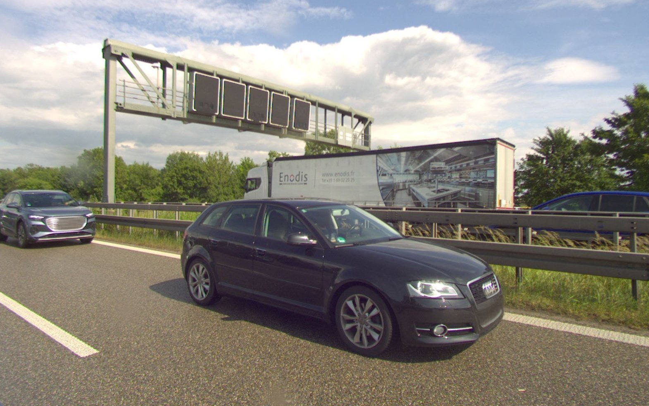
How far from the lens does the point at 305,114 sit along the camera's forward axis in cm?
2550

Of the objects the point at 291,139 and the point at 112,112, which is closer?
the point at 112,112

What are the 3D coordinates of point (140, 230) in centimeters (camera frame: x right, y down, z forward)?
(-646, 94, 1422)

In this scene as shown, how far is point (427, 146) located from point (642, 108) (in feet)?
47.7

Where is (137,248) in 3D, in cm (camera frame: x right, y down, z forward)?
(-514, 121, 1115)

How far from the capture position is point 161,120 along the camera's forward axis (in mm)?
19572

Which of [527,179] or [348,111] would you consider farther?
[348,111]

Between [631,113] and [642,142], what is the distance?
2460 millimetres

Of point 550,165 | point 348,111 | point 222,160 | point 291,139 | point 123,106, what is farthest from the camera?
point 222,160

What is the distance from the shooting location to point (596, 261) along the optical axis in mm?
5276

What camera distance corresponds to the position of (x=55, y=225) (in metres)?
11.4

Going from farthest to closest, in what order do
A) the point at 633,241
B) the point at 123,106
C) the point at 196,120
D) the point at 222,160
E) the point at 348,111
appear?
the point at 222,160
the point at 348,111
the point at 196,120
the point at 123,106
the point at 633,241

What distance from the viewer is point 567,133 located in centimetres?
3515

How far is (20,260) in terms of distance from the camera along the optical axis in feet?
30.1

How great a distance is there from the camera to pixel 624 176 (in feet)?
88.1

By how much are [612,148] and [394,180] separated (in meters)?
15.7

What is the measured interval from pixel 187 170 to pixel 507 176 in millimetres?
46825

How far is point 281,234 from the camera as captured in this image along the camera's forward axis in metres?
5.60

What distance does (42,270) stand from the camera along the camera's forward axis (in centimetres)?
796

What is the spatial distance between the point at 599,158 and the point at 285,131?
25.3 meters

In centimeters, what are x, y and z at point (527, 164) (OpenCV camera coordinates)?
(803, -151, 1677)

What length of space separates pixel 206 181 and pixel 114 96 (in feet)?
132
